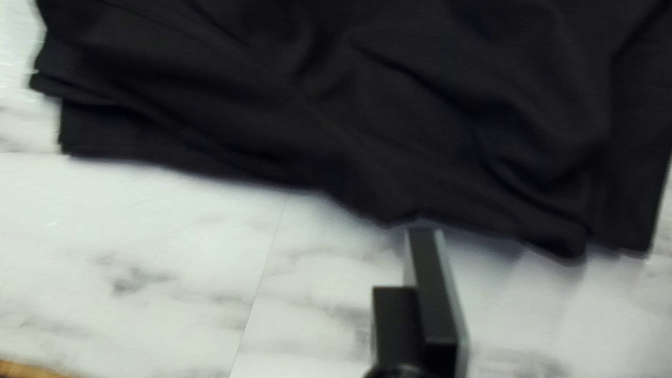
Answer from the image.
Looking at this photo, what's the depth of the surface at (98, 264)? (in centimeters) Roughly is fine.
The depth is 43 cm.

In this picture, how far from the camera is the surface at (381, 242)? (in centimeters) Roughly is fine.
Around 43 cm.

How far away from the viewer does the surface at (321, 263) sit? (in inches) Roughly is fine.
About 17 in.

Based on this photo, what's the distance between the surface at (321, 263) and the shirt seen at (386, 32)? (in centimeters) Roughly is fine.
~14 cm

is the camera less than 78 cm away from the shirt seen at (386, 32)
Yes.

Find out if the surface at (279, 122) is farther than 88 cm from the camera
No.

